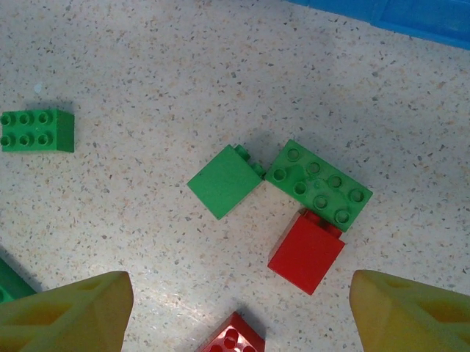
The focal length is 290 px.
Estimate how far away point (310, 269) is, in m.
0.173
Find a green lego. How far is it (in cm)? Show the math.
Position in the image: (328, 192)
Opposite edges: (276, 158), (359, 212)
Size in the image = √((359 − 276)² + (212 − 158)²) = 99 px
Physical size ≈ 6.2 cm
Depth = focal length × physical size ÷ size in the image = 290 × 6.2 ÷ 99 = 18.2 cm
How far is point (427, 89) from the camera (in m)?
0.195
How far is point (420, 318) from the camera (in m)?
0.061
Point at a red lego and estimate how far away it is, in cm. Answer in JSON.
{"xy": [236, 336], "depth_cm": 19.2}
